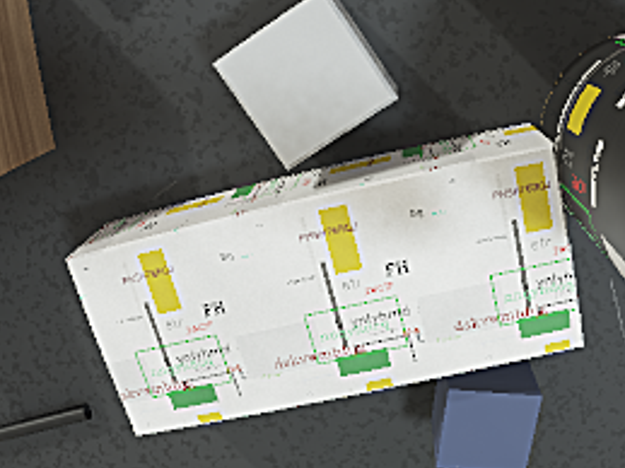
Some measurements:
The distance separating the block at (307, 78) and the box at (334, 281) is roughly 5.5 cm.
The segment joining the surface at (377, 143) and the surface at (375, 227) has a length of 4.0 cm.
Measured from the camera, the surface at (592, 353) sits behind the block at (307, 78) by 5.3 cm.
